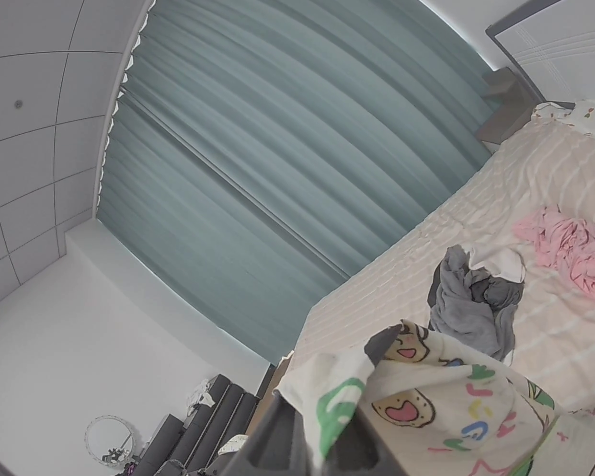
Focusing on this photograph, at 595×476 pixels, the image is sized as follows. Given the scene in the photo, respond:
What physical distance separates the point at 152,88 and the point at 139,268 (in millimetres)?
1954

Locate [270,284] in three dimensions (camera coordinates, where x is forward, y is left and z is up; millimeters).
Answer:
(2163, 240, -410)

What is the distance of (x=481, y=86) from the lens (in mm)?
1112

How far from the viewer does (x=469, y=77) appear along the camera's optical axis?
1113 mm

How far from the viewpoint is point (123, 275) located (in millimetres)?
2455

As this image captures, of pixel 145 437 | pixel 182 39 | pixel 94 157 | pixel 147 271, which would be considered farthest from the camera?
pixel 147 271

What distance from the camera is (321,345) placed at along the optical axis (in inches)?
50.52

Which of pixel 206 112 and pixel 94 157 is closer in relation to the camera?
pixel 206 112

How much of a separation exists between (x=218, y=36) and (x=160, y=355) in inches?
116.38

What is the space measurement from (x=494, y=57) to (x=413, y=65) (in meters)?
0.458

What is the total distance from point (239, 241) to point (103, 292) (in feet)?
6.002

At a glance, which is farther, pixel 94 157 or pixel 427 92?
pixel 94 157

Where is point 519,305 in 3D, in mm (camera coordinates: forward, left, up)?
(469, -550, -164)

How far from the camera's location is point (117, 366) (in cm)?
203.5

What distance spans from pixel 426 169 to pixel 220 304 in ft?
7.446

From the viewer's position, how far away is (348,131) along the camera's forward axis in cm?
143.1

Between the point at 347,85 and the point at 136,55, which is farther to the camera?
the point at 136,55

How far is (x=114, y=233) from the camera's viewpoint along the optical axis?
8.647 feet

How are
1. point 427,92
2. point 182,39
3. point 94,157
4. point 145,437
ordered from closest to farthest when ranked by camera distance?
point 427,92, point 182,39, point 145,437, point 94,157

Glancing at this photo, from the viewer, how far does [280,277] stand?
2.097 meters

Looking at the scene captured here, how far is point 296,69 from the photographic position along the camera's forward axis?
1.346m

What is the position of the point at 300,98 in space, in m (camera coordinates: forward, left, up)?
(1.423, -0.015, 0.865)

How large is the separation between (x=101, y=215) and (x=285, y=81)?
273.0 centimetres
